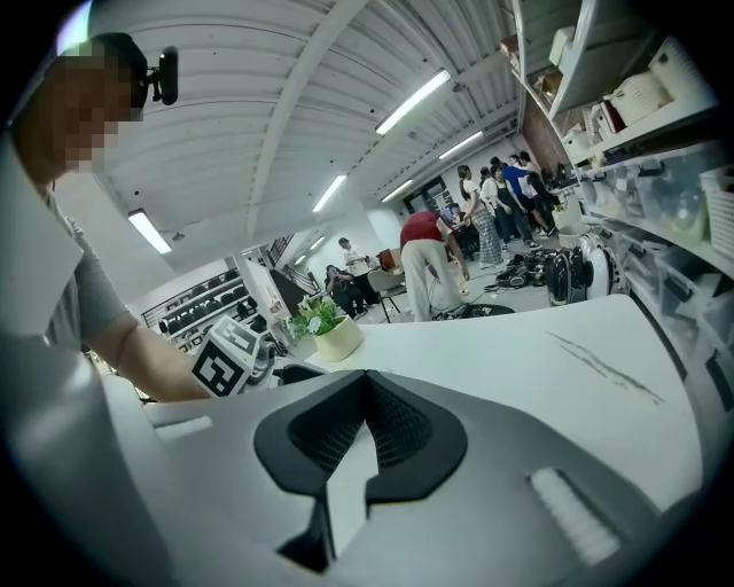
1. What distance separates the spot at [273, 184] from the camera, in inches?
About 101 inches.
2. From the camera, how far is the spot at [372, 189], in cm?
Around 472 centimeters.
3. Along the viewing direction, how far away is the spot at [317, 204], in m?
The depth is 3.43 meters.
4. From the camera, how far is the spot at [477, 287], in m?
2.02 meters from the camera.
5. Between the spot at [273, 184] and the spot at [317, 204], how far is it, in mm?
roughly 1039 millimeters
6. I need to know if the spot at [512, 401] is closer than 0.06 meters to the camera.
no
